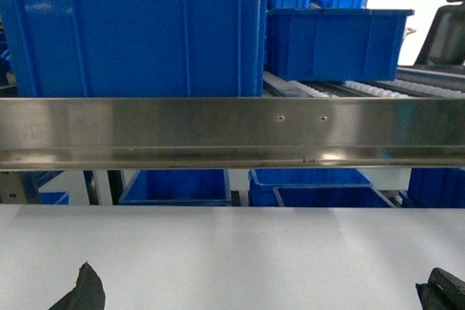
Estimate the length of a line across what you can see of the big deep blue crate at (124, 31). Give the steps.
Real size: about 32.8 cm
Edges: (5, 31), (263, 31)
Apparent size = 263 - 5 = 258 px
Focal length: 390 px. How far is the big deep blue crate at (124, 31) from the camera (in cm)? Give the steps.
Distance from the camera = focal length * real size / apparent size = 390 * 32.8 / 258 = 49.6 cm
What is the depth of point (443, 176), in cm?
94.9
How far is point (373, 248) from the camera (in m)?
0.534
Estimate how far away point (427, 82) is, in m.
0.991
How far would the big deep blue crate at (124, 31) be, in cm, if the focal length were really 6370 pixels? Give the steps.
Distance from the camera = focal length * real size / apparent size = 6370 * 32.8 / 258 = 809.8 cm
